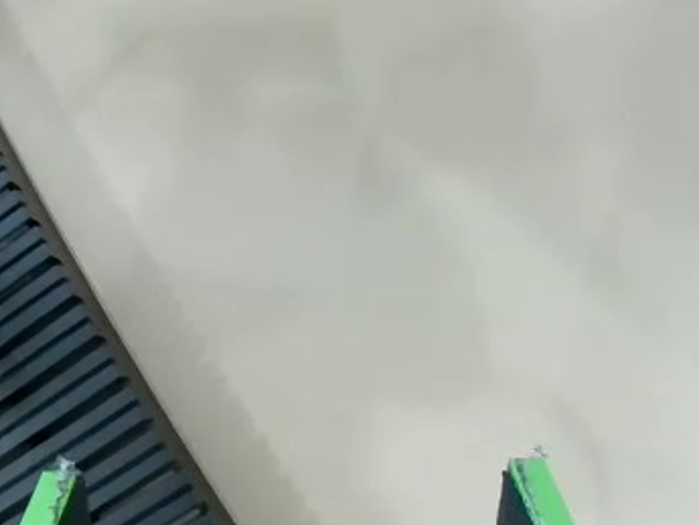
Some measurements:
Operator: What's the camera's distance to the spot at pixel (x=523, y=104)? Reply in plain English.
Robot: About 10.3 inches.
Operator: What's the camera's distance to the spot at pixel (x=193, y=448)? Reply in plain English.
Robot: About 9.6 inches.
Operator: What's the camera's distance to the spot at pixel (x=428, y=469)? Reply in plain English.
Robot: About 9.6 inches.
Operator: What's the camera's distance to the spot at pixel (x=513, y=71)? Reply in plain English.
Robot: About 10.4 inches.
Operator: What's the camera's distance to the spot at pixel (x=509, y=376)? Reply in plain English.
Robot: About 9.8 inches.
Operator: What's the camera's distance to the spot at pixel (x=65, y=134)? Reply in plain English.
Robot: About 10.3 inches.
